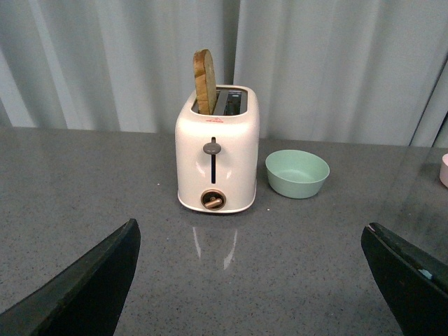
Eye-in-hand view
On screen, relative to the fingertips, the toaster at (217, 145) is higher.
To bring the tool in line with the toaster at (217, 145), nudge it left.
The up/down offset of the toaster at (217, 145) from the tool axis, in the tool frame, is 87 mm down.
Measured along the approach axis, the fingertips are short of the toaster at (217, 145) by 266 mm.
